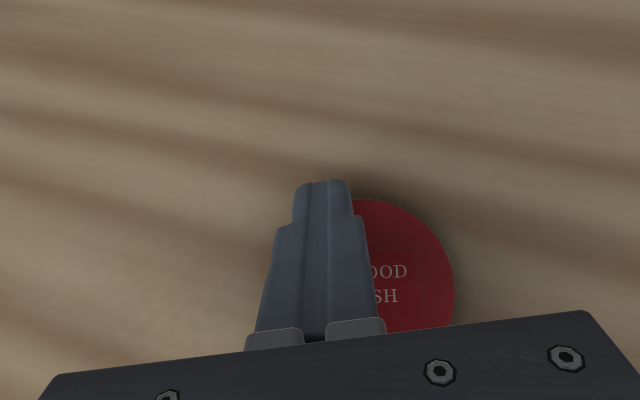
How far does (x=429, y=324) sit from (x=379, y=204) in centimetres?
5.2

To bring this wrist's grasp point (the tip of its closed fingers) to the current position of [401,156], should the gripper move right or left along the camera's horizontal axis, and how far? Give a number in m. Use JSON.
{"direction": "right", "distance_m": 0.036}

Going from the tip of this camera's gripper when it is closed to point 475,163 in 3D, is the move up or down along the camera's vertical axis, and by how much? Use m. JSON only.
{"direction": "up", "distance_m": 0.021}

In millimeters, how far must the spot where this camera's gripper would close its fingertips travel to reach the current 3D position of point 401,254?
36

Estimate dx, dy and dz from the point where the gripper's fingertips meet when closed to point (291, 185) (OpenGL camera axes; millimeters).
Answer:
(-16, 12, -32)

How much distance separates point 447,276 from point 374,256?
0.098ft

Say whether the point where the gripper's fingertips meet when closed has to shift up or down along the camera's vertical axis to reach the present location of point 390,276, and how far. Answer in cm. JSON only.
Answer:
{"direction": "down", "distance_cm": 2.7}

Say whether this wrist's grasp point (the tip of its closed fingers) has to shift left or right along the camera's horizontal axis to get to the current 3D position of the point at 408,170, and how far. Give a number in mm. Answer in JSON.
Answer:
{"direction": "right", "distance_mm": 38}

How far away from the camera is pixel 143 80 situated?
21.6cm

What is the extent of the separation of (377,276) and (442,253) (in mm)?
28

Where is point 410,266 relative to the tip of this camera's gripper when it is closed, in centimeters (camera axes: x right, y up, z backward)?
(3.4, -2.2, -0.3)

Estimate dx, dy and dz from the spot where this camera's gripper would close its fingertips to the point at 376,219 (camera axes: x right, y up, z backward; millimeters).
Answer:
(22, -4, -11)

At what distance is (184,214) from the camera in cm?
19.0

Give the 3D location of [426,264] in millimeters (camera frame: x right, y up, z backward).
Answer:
(43, -26, -157)

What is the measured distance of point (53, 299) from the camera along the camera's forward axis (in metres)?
0.188

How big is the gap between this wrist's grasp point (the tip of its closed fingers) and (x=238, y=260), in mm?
54

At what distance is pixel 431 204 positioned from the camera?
0.173m

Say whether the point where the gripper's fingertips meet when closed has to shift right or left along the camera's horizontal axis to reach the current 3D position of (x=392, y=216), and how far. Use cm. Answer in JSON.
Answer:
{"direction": "right", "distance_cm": 2.8}

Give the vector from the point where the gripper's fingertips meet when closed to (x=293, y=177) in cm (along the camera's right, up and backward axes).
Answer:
(-1.6, 1.6, -3.3)

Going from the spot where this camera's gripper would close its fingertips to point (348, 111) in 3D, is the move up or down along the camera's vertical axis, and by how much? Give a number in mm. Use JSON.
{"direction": "up", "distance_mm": 49}
